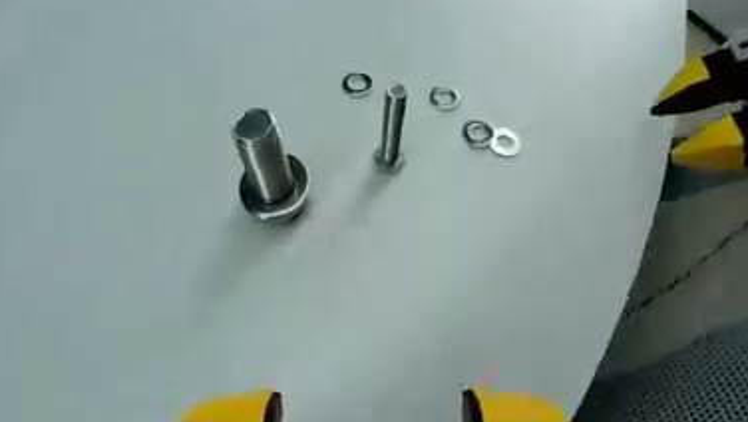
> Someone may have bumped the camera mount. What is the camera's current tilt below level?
About 65°
